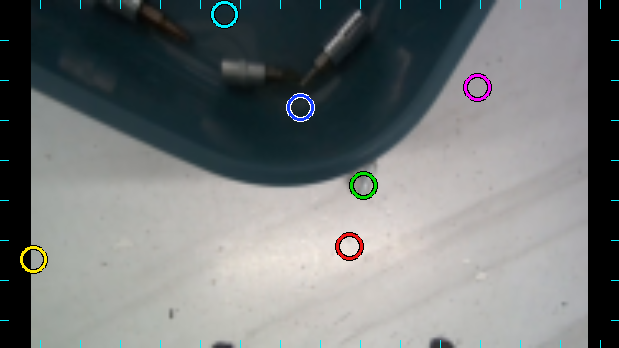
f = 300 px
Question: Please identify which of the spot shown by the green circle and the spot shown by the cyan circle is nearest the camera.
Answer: spot shown by the cyan circle

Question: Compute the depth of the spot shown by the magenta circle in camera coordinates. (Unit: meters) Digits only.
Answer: 0.149

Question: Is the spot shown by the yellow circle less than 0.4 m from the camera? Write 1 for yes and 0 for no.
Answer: 1

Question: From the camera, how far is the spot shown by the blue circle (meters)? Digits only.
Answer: 0.136

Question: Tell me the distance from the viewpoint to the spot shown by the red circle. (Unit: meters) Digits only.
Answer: 0.166

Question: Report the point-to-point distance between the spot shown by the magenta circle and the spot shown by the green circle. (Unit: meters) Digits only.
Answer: 0.073

